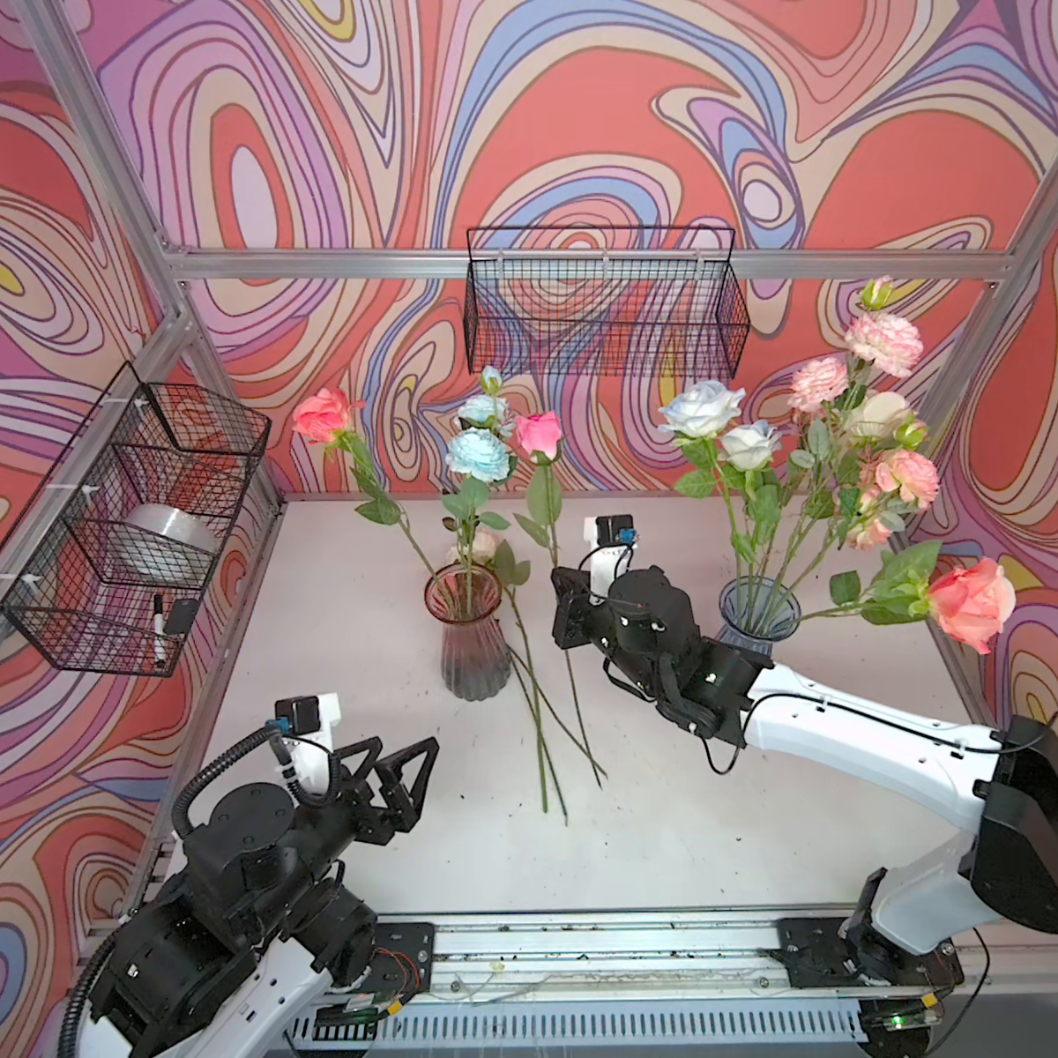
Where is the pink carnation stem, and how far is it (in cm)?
(832, 387), 69.9 cm
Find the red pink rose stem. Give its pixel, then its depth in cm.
(322, 416), 73.5 cm
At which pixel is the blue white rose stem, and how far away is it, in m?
(746, 450), 0.744 m
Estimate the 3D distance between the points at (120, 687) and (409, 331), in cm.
65.2
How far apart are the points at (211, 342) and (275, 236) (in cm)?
20.9
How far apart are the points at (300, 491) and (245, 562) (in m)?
0.176
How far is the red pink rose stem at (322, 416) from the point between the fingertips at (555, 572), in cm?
32.1
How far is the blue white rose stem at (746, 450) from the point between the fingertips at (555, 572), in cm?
26.2
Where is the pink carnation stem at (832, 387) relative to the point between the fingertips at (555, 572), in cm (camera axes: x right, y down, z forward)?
30.0, -20.2, -6.8
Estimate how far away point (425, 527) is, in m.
0.807
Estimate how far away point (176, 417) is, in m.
0.971
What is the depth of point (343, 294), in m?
0.973
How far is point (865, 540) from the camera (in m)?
0.728
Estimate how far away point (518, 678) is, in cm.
96.6
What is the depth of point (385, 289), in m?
0.970
